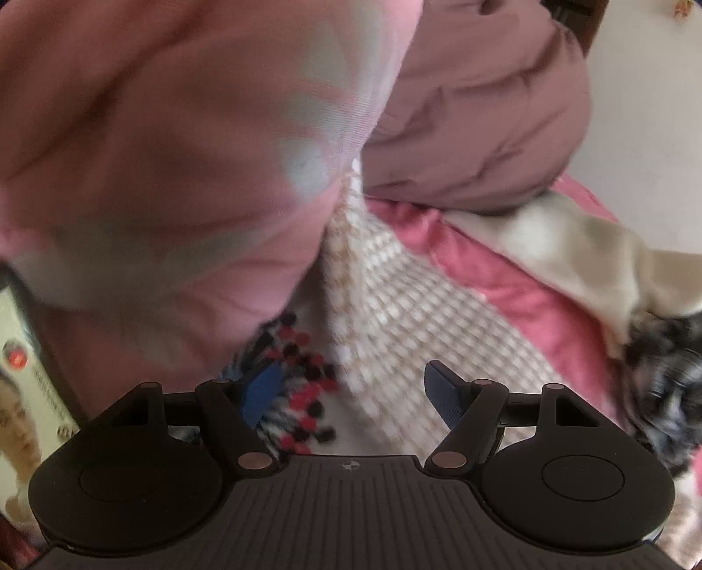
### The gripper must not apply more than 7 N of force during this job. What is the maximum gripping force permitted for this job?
7 N

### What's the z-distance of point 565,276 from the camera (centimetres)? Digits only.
27.0

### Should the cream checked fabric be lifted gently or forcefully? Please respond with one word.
Gently

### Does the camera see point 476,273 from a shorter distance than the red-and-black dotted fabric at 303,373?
No

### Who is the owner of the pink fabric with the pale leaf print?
The photo does not indicate who owns the pink fabric.

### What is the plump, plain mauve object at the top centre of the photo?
A pillow or cushion

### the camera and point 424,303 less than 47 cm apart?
Yes

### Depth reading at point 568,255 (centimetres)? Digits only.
28.0

